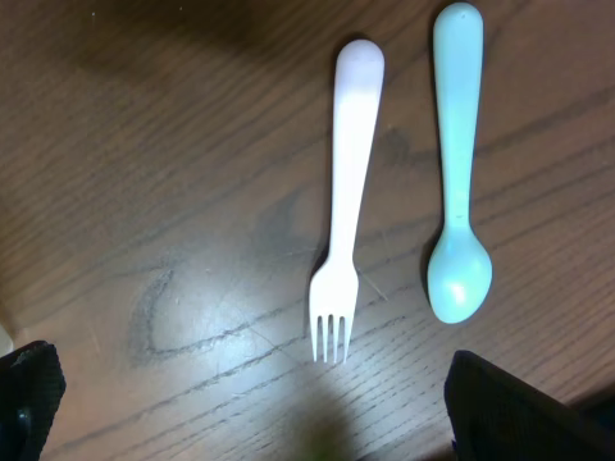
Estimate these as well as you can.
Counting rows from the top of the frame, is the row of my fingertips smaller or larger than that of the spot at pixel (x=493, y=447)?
smaller
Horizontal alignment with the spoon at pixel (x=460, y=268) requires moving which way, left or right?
right
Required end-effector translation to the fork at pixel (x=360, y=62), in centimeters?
5.0 to the right, then 6.2 up, then 12.8 forward
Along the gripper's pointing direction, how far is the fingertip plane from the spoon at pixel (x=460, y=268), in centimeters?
11.1
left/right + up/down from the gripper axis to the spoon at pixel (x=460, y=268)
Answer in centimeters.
10.7 to the right, then 3.4 down
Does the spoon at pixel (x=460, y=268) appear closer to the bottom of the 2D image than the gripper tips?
no
